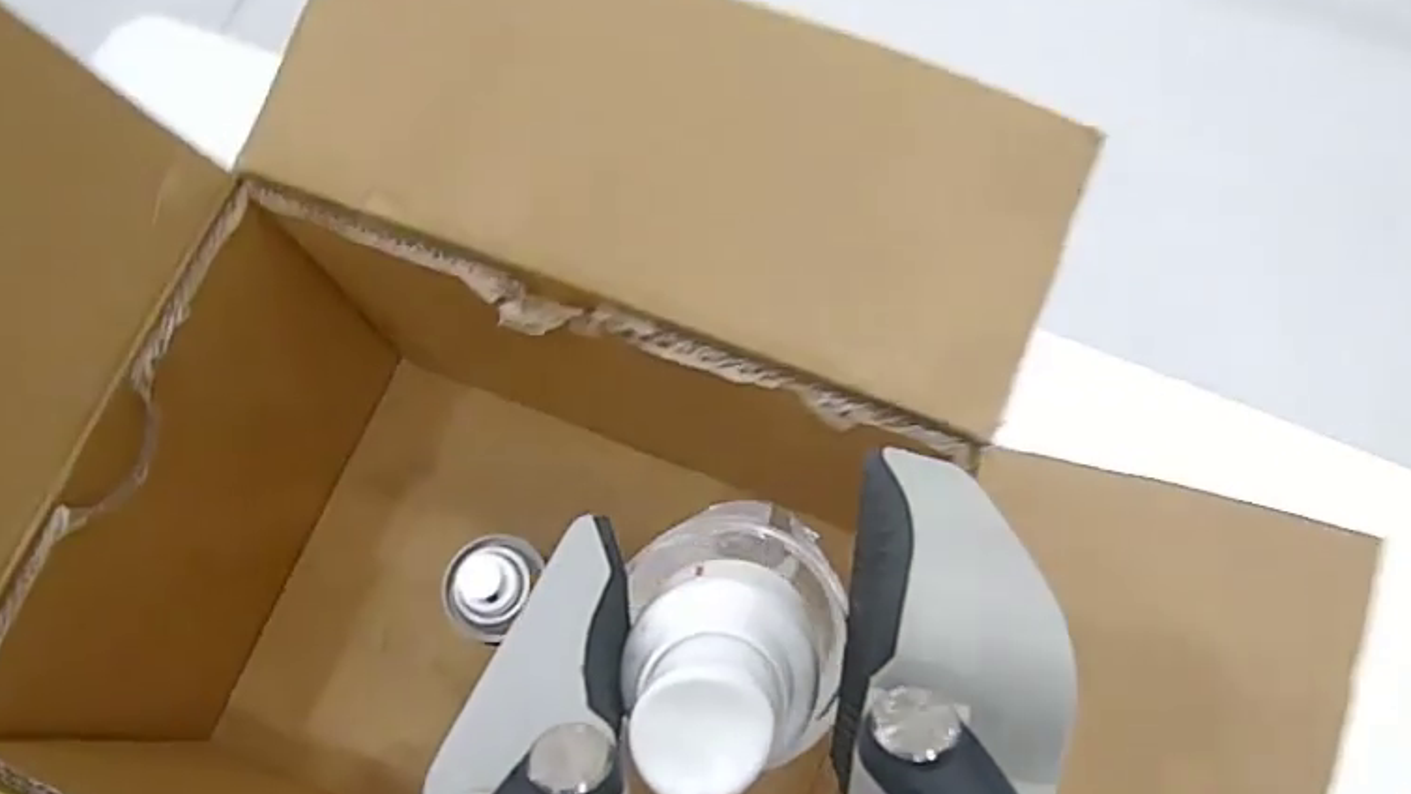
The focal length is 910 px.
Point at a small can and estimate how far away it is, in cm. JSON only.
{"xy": [494, 587], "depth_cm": 35.1}
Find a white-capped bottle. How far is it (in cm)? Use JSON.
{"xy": [723, 669], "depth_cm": 10.0}
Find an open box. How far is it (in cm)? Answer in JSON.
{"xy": [311, 433], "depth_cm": 44.2}
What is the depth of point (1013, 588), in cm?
10.2
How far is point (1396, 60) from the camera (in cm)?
124.2
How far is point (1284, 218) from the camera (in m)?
1.178
